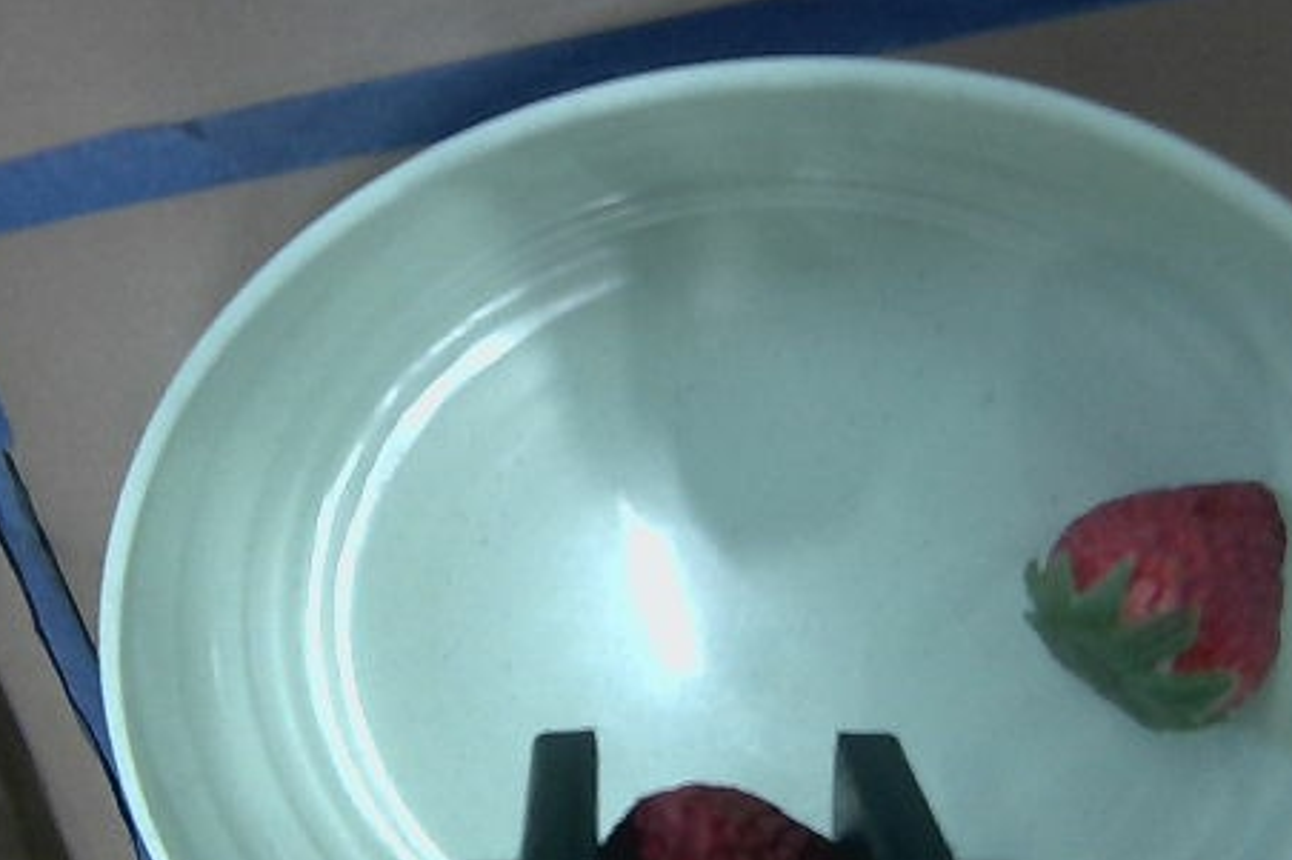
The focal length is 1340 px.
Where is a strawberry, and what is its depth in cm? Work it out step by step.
Position in the image: (1159, 587)
Edge pixels: (1156, 490), (1156, 727)
Size in pixels = 727 − 490 = 237 px
Actual size ≈ 3.1 cm
Distance from the camera = focal length × actual size / size in pixels = 1340 × 3.1 / 237 = 17.5 cm
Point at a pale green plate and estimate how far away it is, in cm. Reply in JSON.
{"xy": [670, 421], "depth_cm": 18.8}
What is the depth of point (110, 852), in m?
0.244
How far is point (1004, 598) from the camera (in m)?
0.196
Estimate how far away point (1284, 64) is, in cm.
16.6
